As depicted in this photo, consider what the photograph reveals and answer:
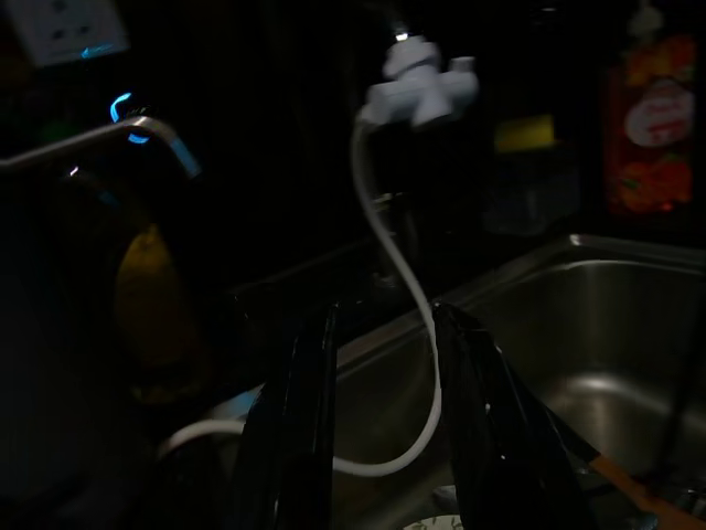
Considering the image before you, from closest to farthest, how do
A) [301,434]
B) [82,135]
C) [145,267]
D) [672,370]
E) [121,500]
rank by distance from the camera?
[301,434]
[82,135]
[121,500]
[145,267]
[672,370]

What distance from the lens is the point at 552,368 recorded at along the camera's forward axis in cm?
57.1

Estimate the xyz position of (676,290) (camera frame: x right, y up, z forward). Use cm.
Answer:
(36.1, -2.7, 48.3)

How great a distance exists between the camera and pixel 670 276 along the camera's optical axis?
0.49 metres

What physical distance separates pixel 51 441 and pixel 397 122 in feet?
1.00

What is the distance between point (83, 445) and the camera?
0.28m

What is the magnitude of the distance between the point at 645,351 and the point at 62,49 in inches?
26.98

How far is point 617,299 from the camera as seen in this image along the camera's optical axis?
53.4 cm

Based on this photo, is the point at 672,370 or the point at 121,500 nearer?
the point at 121,500

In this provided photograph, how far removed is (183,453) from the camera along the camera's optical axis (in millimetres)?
353

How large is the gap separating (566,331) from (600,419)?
0.11 m

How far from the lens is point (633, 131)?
0.53 m

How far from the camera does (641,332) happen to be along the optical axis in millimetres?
523

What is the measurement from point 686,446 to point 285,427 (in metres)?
0.58

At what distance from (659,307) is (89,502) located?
22.70 inches

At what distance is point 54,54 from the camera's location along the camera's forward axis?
37.7 centimetres

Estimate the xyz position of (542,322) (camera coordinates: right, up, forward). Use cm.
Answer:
(24.4, -7.2, 56.0)

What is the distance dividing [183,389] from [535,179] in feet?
1.61

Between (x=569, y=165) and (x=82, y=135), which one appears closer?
(x=82, y=135)

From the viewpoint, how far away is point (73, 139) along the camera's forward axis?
0.24 meters

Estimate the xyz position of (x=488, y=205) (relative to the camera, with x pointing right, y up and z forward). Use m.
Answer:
(0.194, 0.085, 0.623)

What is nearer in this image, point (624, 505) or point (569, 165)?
point (624, 505)

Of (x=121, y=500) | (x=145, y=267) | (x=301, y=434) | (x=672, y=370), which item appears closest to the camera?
(x=301, y=434)
